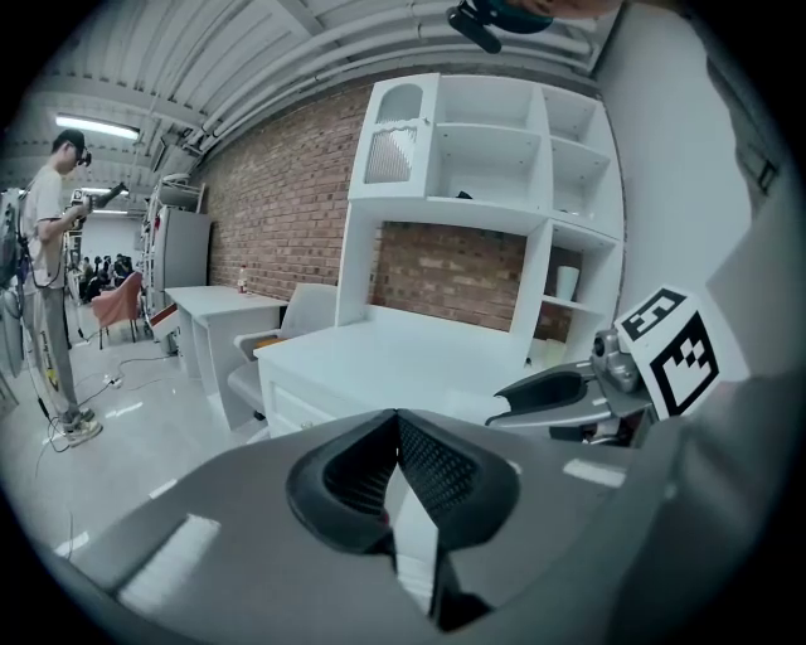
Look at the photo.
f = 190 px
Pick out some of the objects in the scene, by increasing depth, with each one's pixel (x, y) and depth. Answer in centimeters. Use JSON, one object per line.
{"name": "white cup", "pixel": [567, 277], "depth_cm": 53.3}
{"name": "white side desk", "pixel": [391, 358], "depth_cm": 54.0}
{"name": "white office chair", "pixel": [311, 306], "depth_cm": 108.0}

